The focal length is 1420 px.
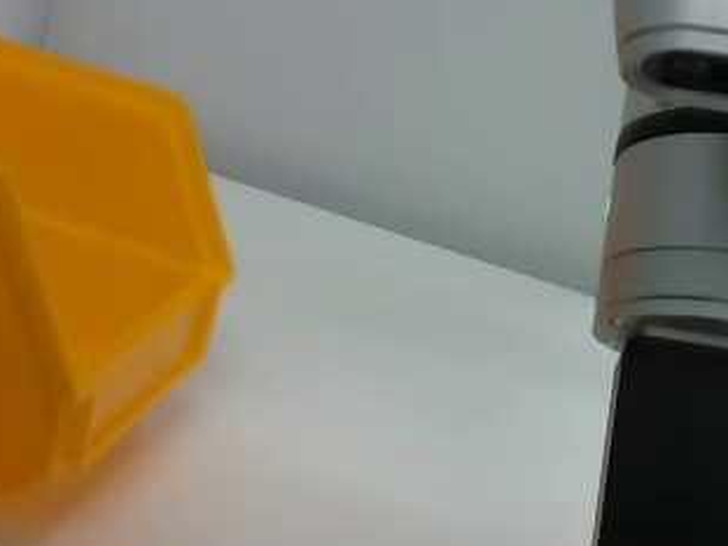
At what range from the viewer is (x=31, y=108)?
53.4 centimetres

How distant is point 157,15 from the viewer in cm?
88.8

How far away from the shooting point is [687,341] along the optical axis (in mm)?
275

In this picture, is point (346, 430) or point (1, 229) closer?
point (1, 229)

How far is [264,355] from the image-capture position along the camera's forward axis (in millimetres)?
634

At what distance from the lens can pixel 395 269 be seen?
0.792 m

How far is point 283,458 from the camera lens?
54.8 cm

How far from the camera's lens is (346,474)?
0.549 m

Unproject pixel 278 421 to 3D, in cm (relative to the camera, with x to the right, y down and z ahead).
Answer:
(-3.4, 6.0, 57.8)

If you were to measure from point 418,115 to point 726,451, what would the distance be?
24.20 inches

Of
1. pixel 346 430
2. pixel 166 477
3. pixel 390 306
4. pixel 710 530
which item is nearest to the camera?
pixel 710 530

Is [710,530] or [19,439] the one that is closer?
[710,530]

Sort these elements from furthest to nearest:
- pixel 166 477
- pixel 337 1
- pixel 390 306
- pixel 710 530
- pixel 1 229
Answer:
pixel 337 1
pixel 390 306
pixel 166 477
pixel 1 229
pixel 710 530

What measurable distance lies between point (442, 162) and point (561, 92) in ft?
0.279

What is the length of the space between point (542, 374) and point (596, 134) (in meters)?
0.210

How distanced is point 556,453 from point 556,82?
0.302 meters

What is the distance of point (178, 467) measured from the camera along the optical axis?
0.521 meters

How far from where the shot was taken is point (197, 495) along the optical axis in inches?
19.88

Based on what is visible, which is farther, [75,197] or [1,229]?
[75,197]

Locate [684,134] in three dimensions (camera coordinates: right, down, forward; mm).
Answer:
(64, -28, 282)

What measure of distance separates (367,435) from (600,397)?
15.2 centimetres

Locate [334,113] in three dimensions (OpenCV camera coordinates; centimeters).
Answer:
(-1.8, -10.0, 88.1)

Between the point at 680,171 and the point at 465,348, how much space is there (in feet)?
1.405
